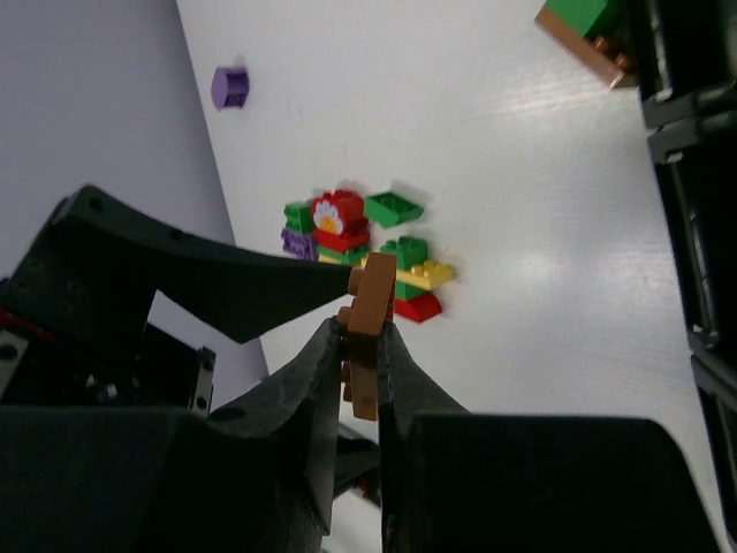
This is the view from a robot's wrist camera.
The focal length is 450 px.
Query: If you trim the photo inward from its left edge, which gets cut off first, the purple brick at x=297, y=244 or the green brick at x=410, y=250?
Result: the purple brick
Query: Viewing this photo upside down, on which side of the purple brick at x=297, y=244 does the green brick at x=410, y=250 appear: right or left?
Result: left
